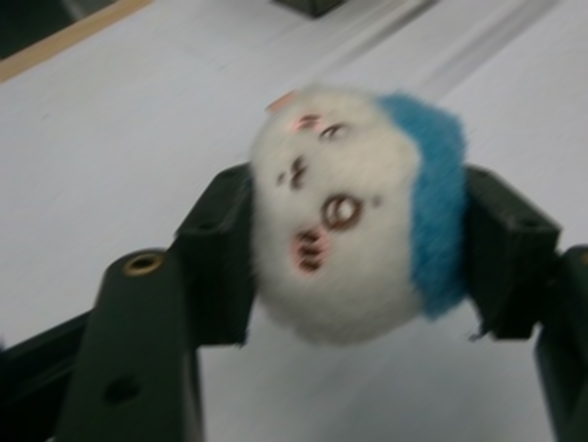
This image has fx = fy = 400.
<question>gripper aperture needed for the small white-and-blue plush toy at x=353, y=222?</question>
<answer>2.0 in</answer>
